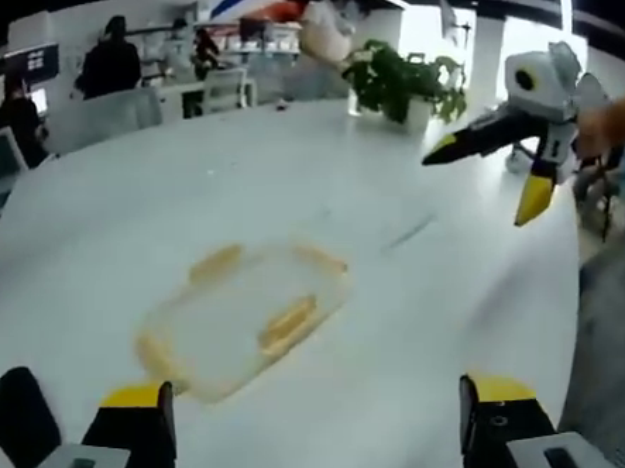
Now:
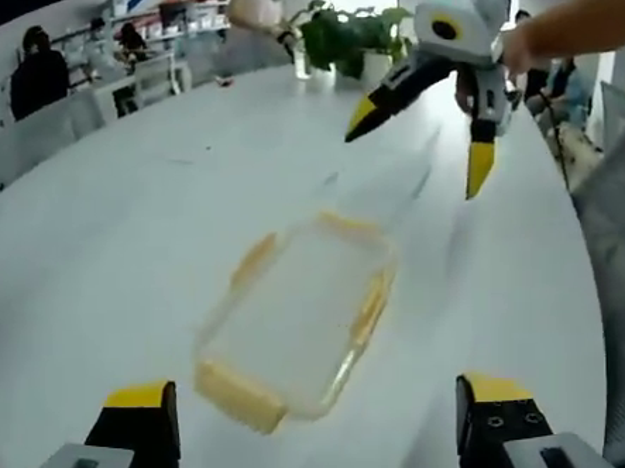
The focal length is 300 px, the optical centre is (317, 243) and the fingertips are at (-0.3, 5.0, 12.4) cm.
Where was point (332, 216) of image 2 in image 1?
[309, 244]
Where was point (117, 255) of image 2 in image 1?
[127, 237]
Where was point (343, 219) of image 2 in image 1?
[317, 248]
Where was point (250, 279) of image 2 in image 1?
[211, 279]
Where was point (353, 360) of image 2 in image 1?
[263, 365]
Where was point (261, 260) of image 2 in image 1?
[227, 265]
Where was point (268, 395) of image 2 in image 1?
[181, 373]
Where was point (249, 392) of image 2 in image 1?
[168, 366]
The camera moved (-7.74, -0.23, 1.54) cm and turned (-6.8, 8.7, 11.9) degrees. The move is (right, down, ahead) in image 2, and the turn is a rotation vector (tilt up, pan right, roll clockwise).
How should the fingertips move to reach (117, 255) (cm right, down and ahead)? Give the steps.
Same point in image 1: (127, 237)
Lens distortion: too large to triangulate
Depth ≈ 27.0 cm
Right of the camera ≈ -21.5 cm
Down from the camera ≈ 1.3 cm
From the fingertips = (right, down, depth) − fingertips = (-21.5, 1.3, 27.0) − (-0.3, 5.0, 12.4) = (-21.2, -3.7, 14.6) cm
Would closing now pinch that exact spot? no
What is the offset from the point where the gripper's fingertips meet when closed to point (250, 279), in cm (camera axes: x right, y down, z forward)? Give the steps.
Same point in image 1: (211, 279)
Lens distortion: small
Corrected for the turn = (211, 279) rotated by (6.8, -8.7, -11.9) degrees = (165, 272)
Parallax in x = 165 − 250 = -85 px
Pixels from centre = 165 − 317 = -152 px
Depth = (focal length × move right − pixels from centre × move ahead) ÷ parallax = (300 × (-7.74) − (-152) × 1.54) ÷ (-85) = (-2322 − (-234.08)) ÷ (-85) = -2087.92 ÷ (-85) = 24.6 cm
Right of the camera ≈ -5.7 cm
Down from the camera ≈ 3.0 cm
From the fingertips = (right, down, depth) − fingertips = (-5.7, 3.0, 24.6) − (-0.3, 5.0, 12.4) = (-5.4, -2.0, 12.2) cm
Would closing now pinch that exact spot? no
